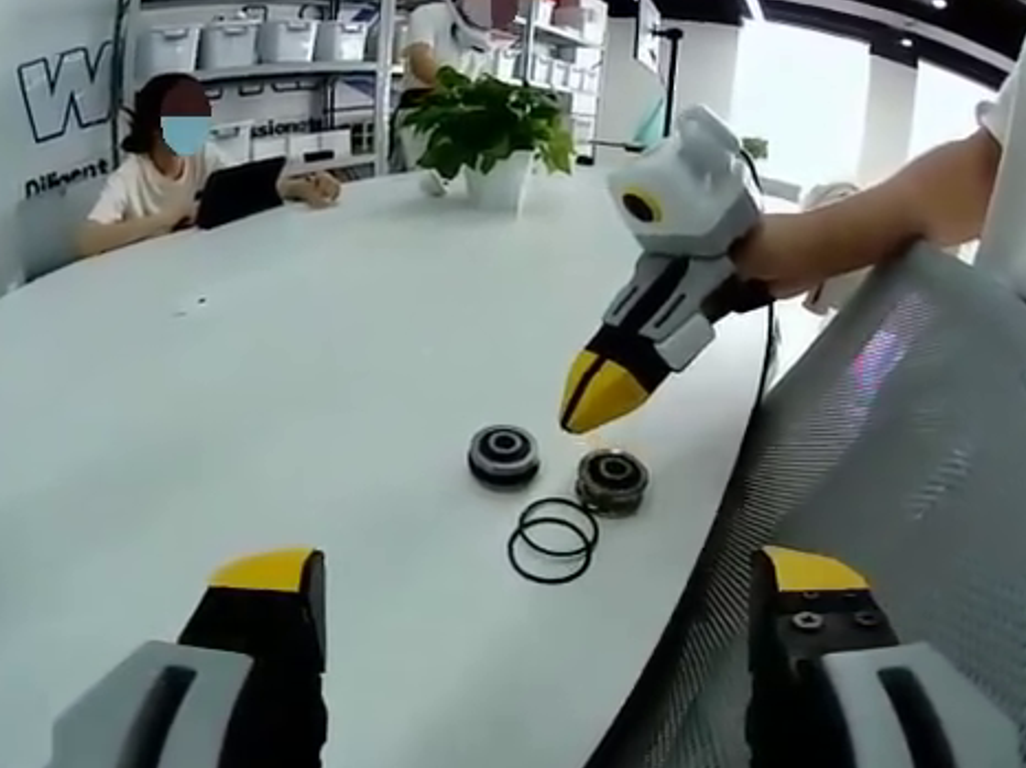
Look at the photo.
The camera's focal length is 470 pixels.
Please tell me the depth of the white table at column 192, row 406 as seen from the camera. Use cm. 29.3
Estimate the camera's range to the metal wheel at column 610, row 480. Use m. 0.259
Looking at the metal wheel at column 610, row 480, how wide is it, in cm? 4.1
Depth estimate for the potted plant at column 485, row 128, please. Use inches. 33.3
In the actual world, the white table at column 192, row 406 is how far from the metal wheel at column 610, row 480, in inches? 13.0
